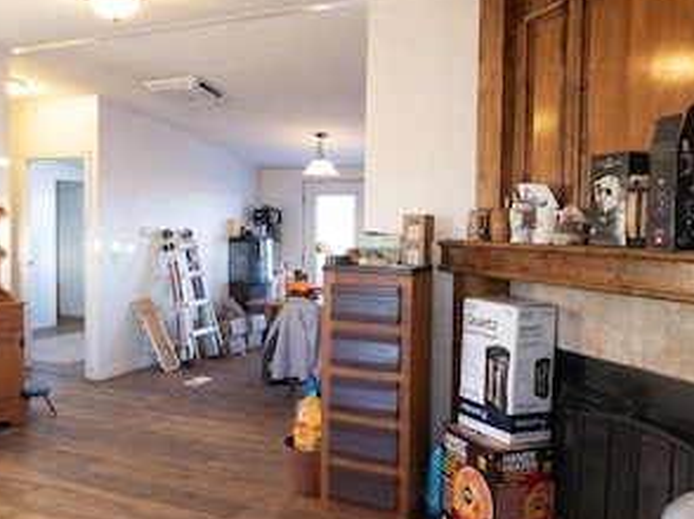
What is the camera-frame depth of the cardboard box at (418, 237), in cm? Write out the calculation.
Opposite edges: (418, 213), (417, 267)
True size across the line of sight: about 27.3 cm
Apparent size = sqrt((418 - 417)^2 + (267 - 213)^2) = 54 px
Focal length: about 660 px
Depth = focal length * true size / apparent size = 660 * 27.3 / 54 = 333.7 cm
